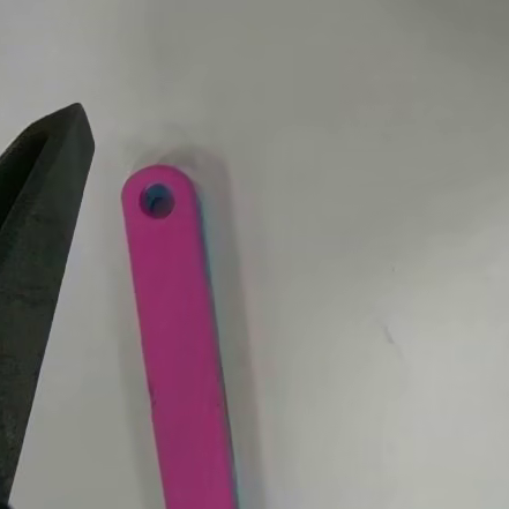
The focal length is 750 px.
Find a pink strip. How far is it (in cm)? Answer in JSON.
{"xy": [162, 207], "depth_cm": 20.5}
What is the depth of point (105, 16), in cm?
20.3
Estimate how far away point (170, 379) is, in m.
0.207
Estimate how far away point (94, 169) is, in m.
0.210
